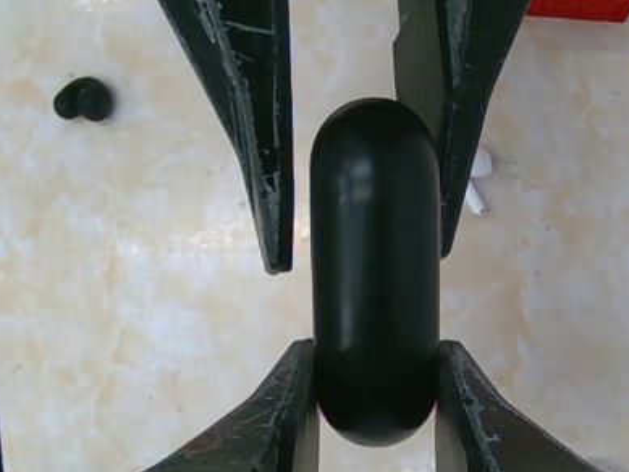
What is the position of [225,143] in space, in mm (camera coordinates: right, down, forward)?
(-42, -45, 347)

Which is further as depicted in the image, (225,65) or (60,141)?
(60,141)

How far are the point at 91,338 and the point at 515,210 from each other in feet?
0.702

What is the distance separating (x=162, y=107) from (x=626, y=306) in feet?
0.791

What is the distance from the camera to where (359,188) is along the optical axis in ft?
0.407

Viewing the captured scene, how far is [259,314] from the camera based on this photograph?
1.115 ft

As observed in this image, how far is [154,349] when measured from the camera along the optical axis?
1.145 ft

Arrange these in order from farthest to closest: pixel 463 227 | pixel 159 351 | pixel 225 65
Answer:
pixel 159 351 > pixel 463 227 > pixel 225 65

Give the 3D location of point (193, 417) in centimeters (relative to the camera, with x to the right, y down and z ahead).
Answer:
(-5.8, 8.8, 34.4)

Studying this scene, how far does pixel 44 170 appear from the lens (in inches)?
14.33

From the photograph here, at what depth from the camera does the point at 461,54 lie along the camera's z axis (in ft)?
0.429

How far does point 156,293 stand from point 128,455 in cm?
8.0

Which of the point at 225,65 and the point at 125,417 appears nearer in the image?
the point at 225,65

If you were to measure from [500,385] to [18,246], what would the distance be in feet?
0.803

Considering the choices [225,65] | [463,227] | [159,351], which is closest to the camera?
[225,65]

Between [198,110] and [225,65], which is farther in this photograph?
[198,110]

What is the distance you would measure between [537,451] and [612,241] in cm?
25.1

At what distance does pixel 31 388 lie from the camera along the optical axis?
0.360m

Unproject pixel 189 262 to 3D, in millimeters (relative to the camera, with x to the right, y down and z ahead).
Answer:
(-59, 13, 348)

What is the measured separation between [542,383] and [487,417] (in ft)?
0.767

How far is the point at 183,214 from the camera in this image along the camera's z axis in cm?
34.9

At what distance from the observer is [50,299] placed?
36.0cm

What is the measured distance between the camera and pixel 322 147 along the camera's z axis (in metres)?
0.129
